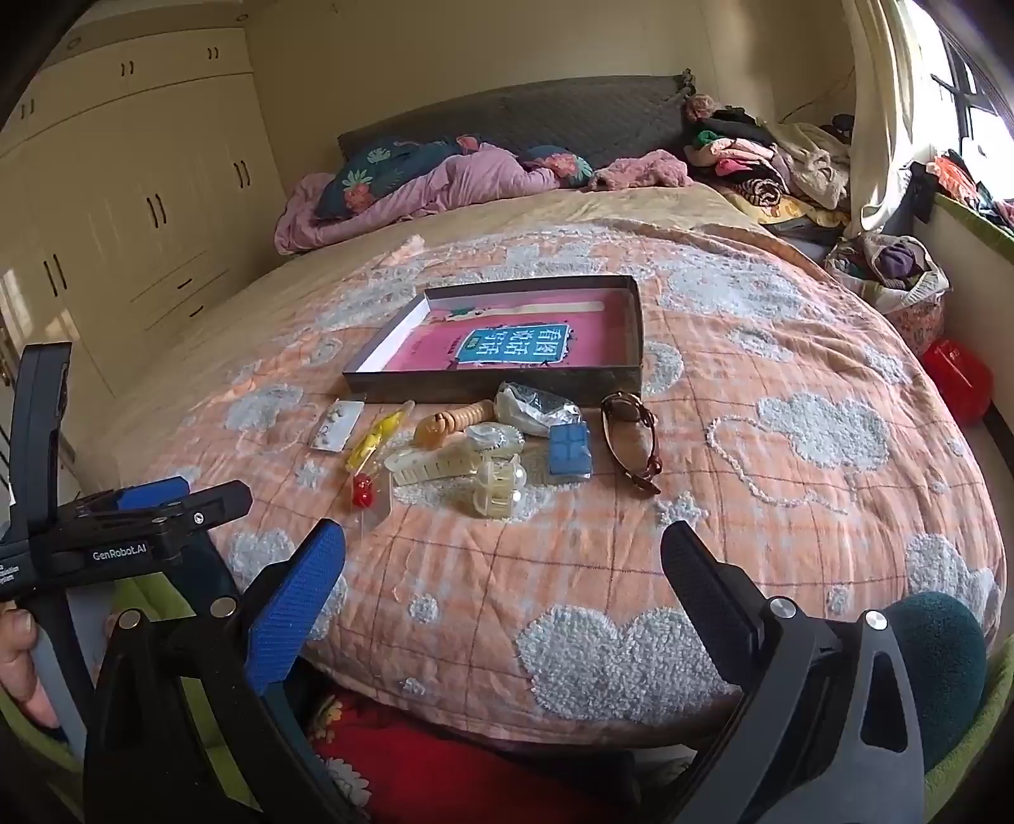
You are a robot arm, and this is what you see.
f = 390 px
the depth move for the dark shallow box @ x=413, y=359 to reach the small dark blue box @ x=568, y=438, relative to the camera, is closer
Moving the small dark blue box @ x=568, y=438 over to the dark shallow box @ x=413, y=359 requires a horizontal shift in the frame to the left.
